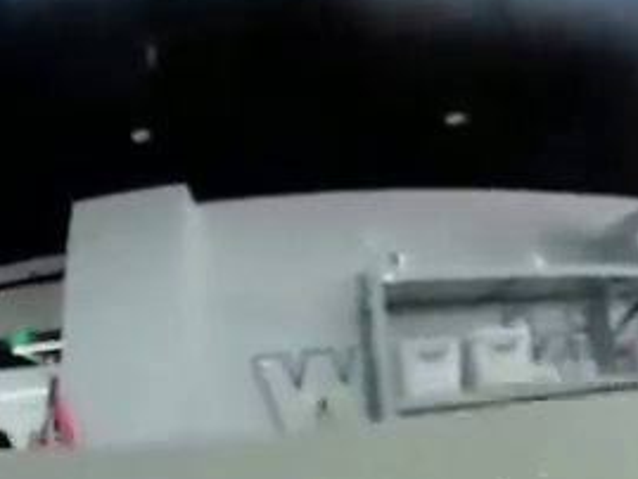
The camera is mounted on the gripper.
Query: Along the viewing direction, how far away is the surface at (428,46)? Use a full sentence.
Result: The surface at (428,46) is at a depth of 2.17 m.
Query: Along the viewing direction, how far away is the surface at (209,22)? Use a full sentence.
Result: The surface at (209,22) is at a depth of 2.01 m.
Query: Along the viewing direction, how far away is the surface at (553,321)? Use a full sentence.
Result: The surface at (553,321) is at a depth of 2.74 m.
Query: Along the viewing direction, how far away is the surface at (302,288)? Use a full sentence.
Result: The surface at (302,288) is at a depth of 2.78 m.
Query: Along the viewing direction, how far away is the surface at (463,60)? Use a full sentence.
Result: The surface at (463,60) is at a depth of 2.23 m.
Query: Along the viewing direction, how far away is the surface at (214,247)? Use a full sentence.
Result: The surface at (214,247) is at a depth of 2.88 m.
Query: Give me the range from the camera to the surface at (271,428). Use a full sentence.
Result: Measured from the camera, the surface at (271,428) is 2.48 m away.
